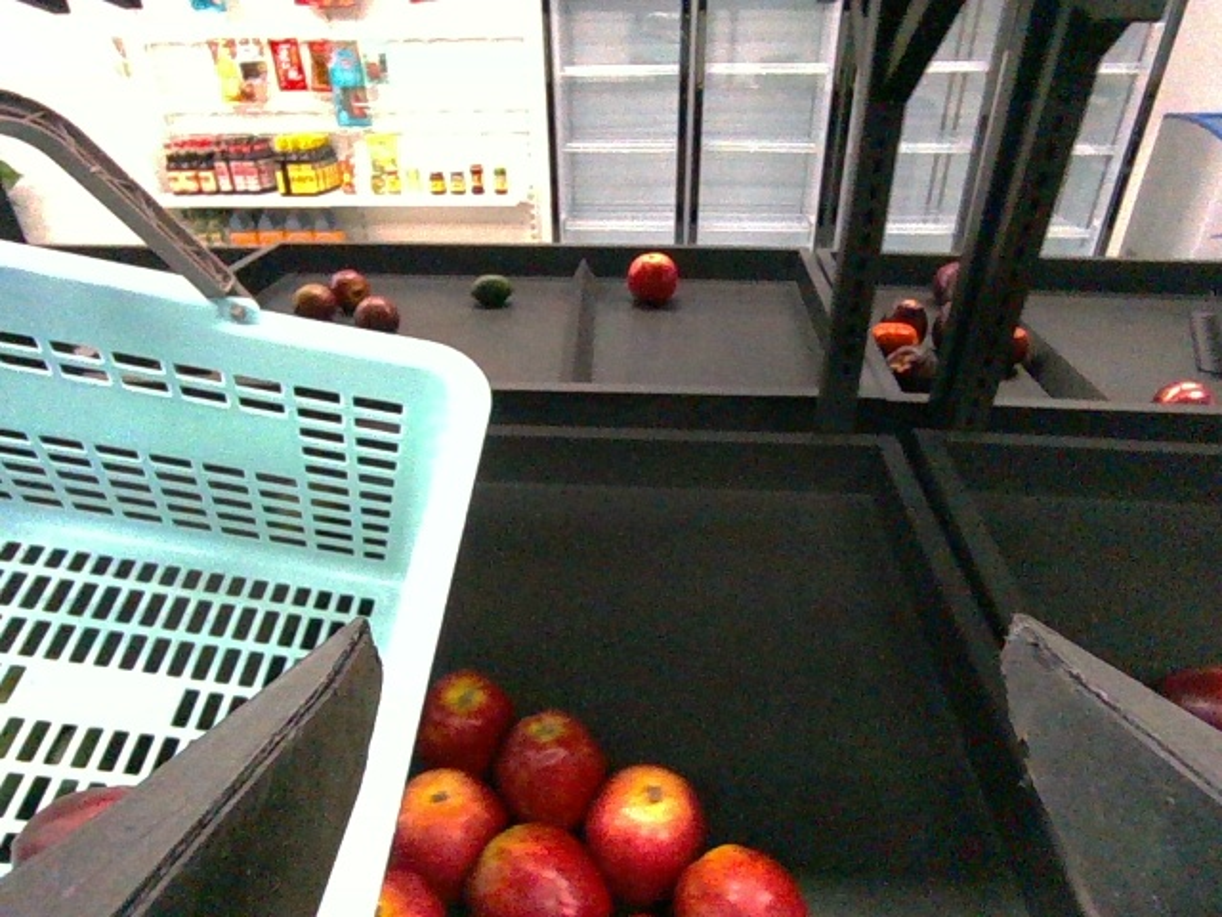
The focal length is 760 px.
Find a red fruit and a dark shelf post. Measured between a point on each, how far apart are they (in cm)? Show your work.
Red fruit: pixel (646, 820), depth ≈ 47.5 cm
Dark shelf post: pixel (1045, 62), depth ≈ 72.3 cm
Gap in the image plane ≈ 72.7 cm
Depth gap = 72.3 - 47.5 = 24.8 cm
Total distance = √(gap in the image plane² + depth gap²) = √(72.7² + 24.8²) = 76.8 cm
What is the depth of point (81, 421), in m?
0.41
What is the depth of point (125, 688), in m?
0.41
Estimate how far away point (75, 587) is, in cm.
45.2
